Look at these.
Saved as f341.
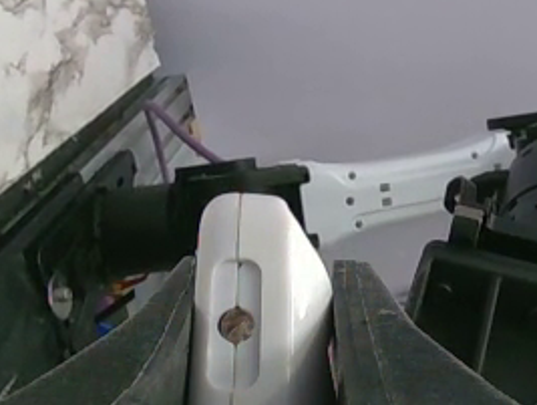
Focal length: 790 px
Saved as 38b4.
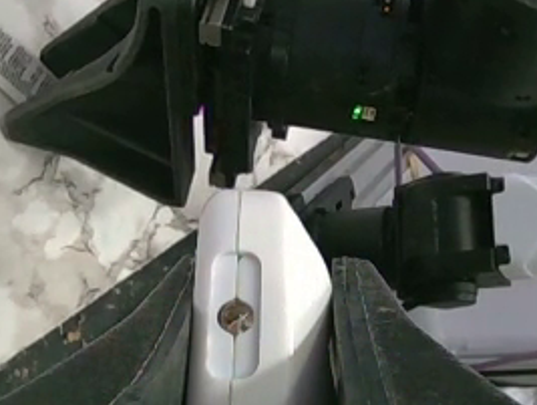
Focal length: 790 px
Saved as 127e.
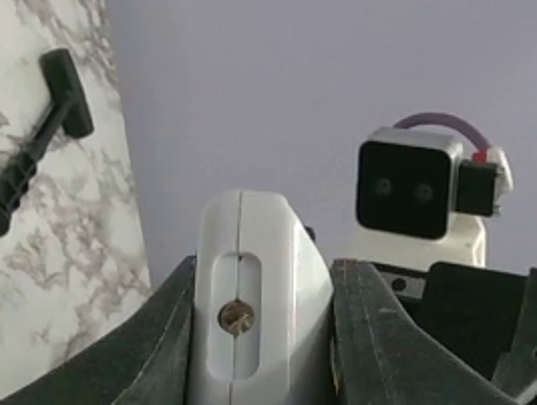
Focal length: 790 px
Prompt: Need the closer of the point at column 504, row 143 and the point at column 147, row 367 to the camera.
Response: The point at column 147, row 367, it seems.

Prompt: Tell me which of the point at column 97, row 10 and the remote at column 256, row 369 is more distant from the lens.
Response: The more distant is the point at column 97, row 10.

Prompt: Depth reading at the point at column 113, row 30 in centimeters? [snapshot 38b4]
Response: Depth: 31.8 cm.

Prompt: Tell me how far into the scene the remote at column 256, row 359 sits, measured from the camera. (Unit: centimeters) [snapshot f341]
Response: The camera is 10.8 cm from the remote at column 256, row 359.

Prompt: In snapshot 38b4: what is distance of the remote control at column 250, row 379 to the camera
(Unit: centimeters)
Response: It's roughly 10.7 cm from the lens.

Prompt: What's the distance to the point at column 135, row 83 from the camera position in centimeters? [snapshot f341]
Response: I'd say 71.5 cm.

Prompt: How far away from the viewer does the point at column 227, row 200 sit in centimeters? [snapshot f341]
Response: Around 12.1 cm.

